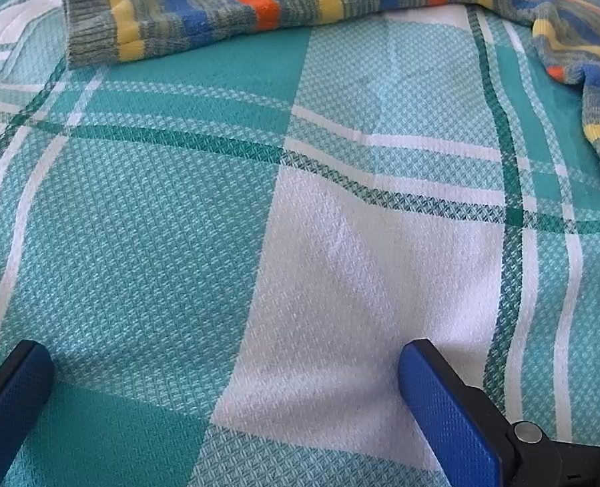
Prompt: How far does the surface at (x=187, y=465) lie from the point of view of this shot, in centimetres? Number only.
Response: 7.5

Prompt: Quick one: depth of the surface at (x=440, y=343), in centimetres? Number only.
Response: 9.9

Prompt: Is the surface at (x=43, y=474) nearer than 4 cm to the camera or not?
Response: no

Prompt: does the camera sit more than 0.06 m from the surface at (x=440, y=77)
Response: yes

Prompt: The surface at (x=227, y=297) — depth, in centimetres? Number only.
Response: 9.3

